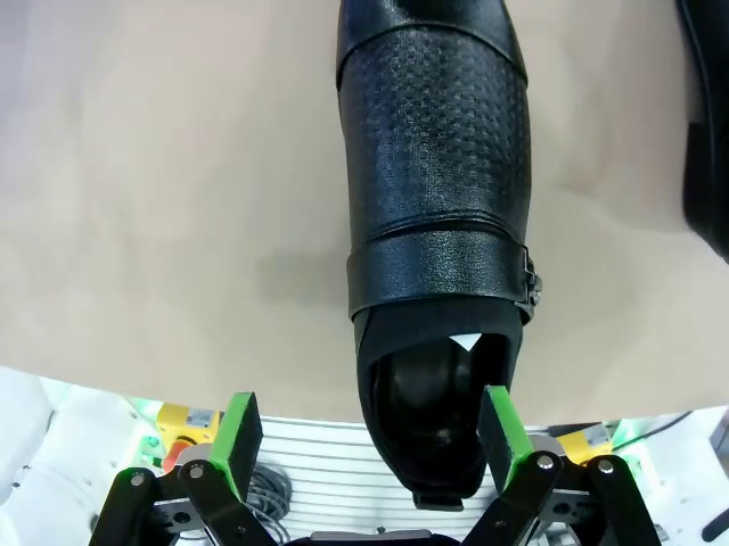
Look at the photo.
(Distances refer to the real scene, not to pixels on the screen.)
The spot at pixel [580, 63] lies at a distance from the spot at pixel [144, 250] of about 27.1 cm.
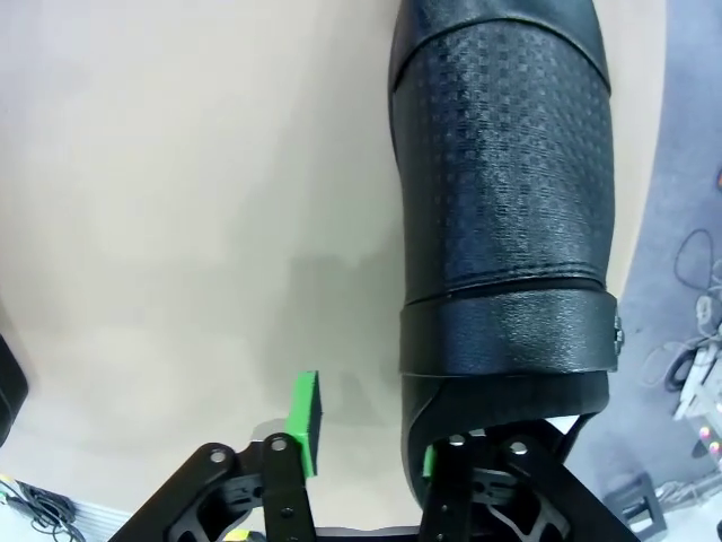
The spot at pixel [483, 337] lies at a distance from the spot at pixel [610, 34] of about 14.6 cm.
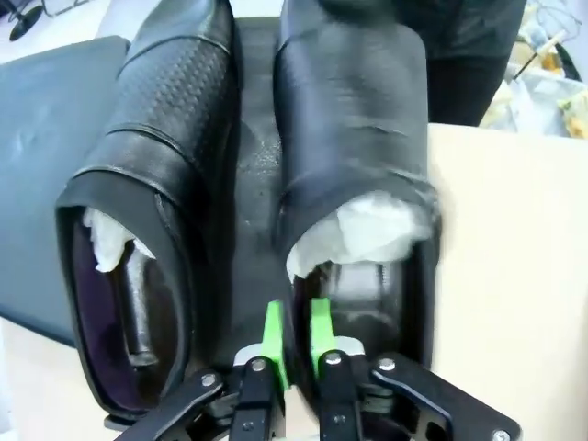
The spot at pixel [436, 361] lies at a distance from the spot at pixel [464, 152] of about 20.5 cm.
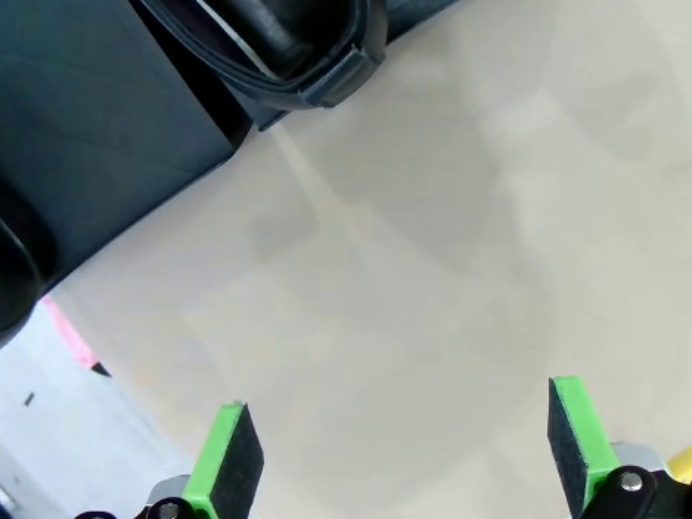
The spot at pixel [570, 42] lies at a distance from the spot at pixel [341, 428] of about 30.7 cm.
